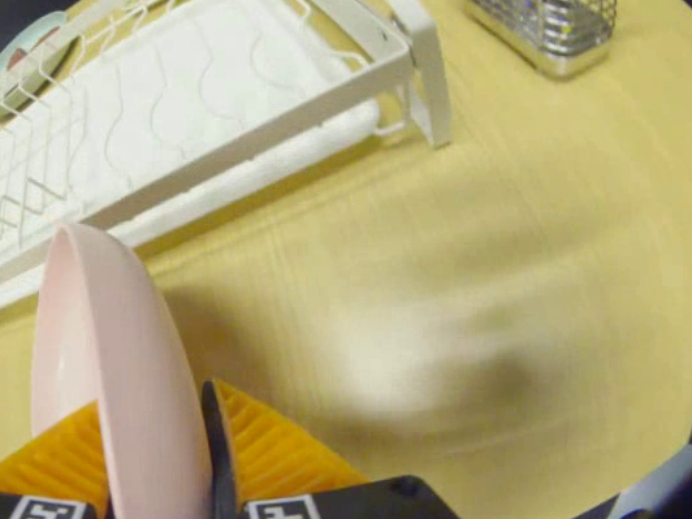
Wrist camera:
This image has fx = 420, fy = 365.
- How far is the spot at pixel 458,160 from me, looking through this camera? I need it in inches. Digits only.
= 9.1
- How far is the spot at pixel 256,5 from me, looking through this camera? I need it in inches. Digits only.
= 11.9
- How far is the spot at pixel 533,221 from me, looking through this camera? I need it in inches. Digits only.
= 8.3
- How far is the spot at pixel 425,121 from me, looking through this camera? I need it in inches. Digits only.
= 9.2
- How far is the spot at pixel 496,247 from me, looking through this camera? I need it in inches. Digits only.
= 8.4
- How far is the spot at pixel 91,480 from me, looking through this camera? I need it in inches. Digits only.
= 2.9
